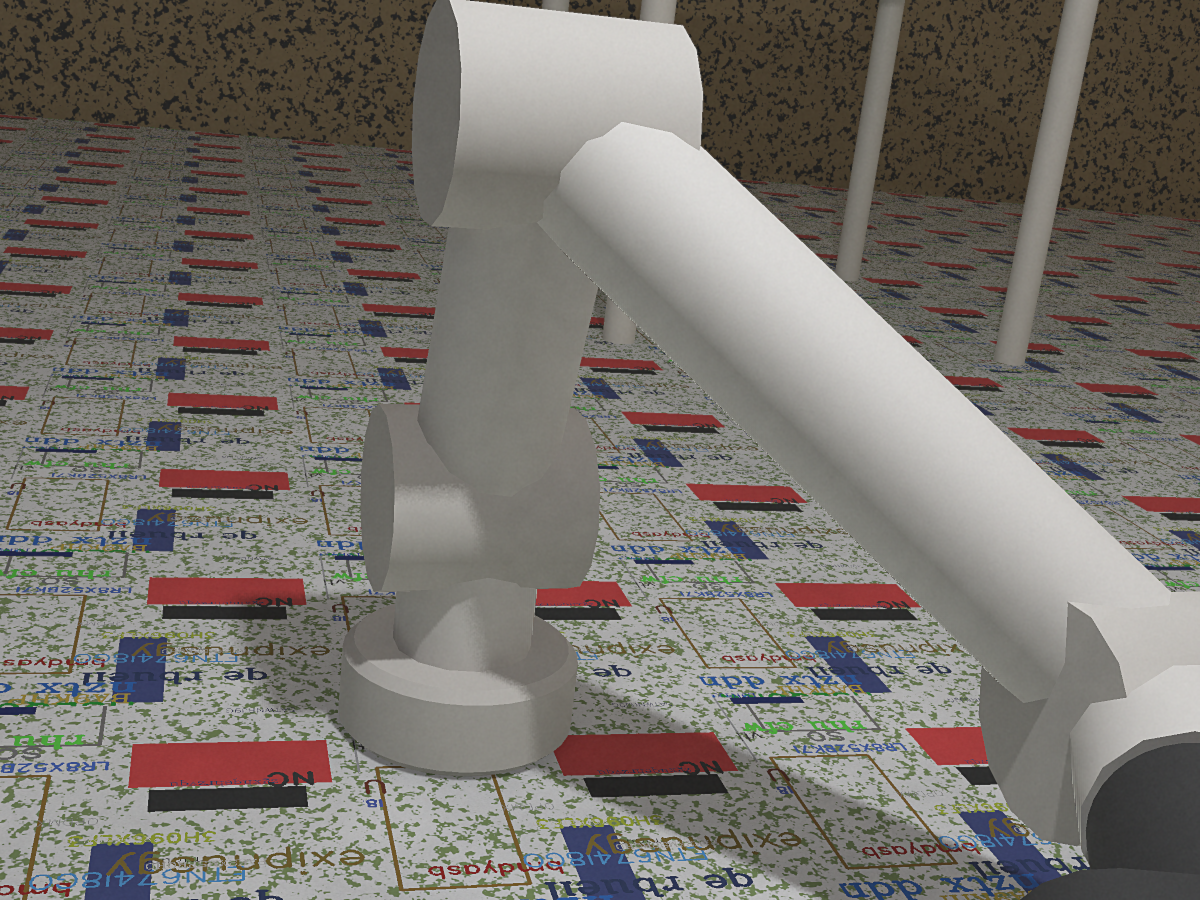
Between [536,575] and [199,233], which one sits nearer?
[536,575]

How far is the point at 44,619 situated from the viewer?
61.7cm

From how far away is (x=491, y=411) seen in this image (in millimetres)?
491

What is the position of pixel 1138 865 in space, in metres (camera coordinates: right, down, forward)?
(0.114, 0.088, 0.307)

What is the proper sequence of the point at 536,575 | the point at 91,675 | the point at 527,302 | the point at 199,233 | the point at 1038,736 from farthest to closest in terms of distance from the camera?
the point at 199,233 > the point at 91,675 > the point at 536,575 > the point at 527,302 > the point at 1038,736

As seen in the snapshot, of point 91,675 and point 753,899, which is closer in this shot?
point 753,899

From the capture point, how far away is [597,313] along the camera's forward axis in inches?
53.33

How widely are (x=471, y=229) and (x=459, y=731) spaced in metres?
0.182

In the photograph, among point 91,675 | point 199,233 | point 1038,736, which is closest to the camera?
point 1038,736

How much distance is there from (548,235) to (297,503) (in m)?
0.375

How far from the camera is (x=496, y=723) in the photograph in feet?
1.725

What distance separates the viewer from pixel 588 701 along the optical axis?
0.602m

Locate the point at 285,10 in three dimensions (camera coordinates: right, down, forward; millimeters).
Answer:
(-510, -712, 2358)

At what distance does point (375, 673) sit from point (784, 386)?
203mm

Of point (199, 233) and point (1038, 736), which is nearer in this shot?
point (1038, 736)

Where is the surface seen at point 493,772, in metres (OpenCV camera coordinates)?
(-0.039, 0.118, 0.534)

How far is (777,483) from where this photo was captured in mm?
917

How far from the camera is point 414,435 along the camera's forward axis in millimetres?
512

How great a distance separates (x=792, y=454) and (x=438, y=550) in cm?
14.6

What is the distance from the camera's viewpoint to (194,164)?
200.4cm

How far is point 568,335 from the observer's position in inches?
19.01

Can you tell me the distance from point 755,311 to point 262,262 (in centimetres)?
106.3

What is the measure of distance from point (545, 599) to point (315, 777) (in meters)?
0.198
